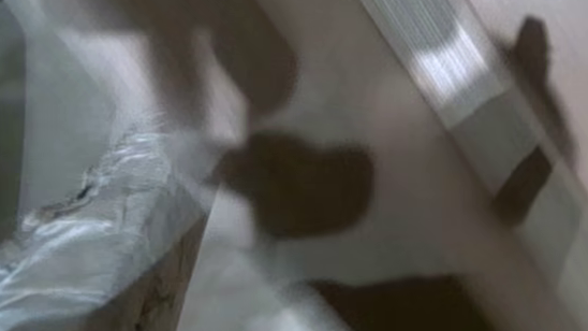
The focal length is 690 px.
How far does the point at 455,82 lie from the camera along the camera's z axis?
286mm

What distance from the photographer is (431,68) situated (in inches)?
11.26

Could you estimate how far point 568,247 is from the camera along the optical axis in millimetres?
298

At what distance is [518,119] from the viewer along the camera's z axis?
0.938 ft

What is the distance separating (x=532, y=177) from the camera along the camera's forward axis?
292mm

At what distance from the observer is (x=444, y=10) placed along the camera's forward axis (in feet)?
0.911

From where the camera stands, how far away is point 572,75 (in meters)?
0.276

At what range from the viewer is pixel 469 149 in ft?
0.961

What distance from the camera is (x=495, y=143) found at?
0.291 meters
